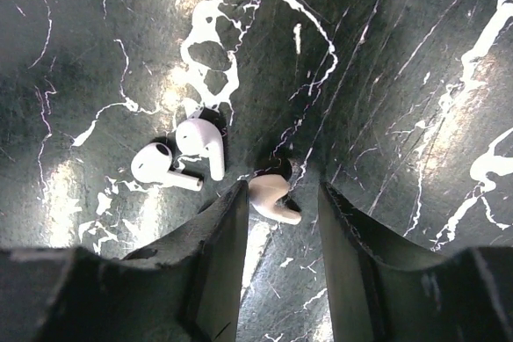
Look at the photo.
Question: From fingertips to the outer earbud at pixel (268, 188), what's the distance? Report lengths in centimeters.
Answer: 0.5

